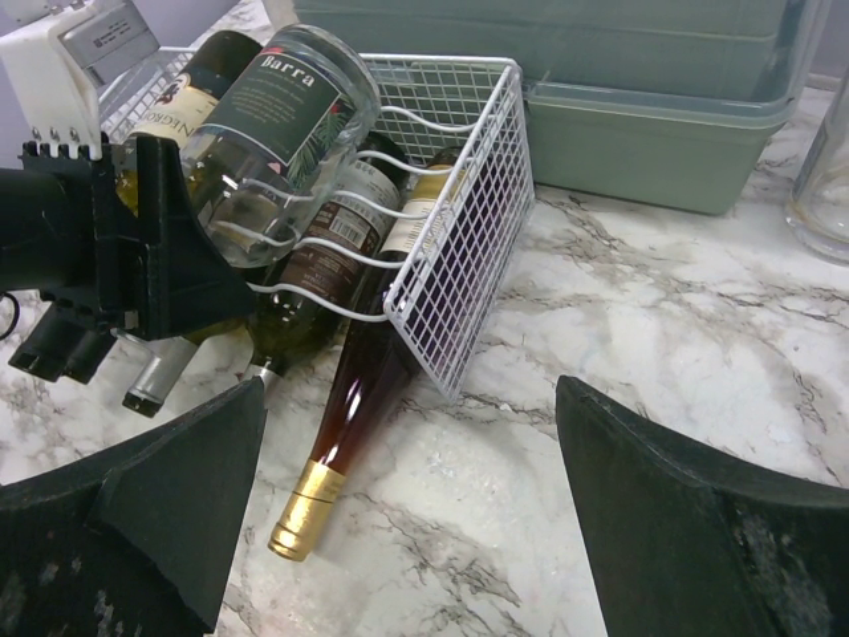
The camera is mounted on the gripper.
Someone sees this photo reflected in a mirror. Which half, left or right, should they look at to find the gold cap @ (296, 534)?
right
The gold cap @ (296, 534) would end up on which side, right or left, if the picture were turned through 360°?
left
